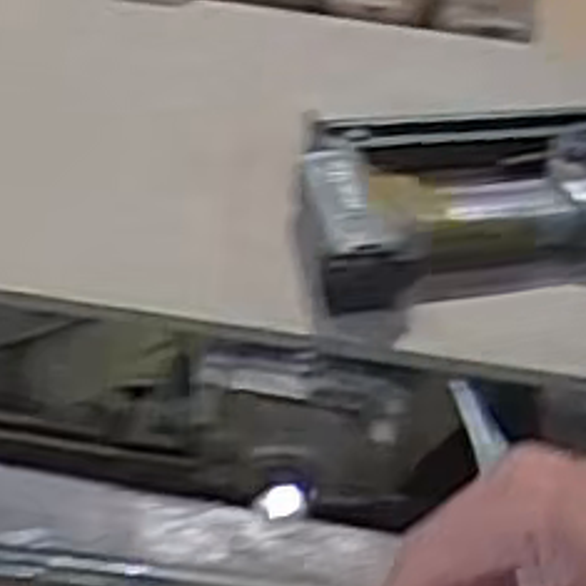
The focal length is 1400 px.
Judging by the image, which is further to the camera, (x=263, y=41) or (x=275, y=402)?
(x=263, y=41)

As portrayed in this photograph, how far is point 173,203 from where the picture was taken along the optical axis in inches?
30.49

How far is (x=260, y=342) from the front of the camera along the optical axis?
0.73 metres

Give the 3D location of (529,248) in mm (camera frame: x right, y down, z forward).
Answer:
(128, -24, 753)

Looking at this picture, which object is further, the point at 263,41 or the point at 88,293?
the point at 263,41

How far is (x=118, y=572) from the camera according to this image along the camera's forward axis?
64.6cm

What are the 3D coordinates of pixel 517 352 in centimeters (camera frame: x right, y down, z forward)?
(11.8, 3.1, 73.3)

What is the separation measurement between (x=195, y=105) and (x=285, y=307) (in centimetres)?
16.4

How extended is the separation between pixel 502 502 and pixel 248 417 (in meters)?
0.26

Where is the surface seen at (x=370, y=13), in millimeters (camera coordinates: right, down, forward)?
(51, -185, 925)

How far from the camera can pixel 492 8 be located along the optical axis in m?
0.92

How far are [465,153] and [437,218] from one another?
0.07 meters

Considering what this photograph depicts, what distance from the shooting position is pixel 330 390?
28.75 inches

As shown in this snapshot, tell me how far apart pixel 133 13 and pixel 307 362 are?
296 mm

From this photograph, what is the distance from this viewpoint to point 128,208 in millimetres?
767

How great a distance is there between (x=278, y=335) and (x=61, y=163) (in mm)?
163

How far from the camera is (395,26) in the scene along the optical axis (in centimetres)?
91.5

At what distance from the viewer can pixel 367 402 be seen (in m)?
0.73

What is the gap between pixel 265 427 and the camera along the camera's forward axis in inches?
29.05

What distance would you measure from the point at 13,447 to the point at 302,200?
0.21 m
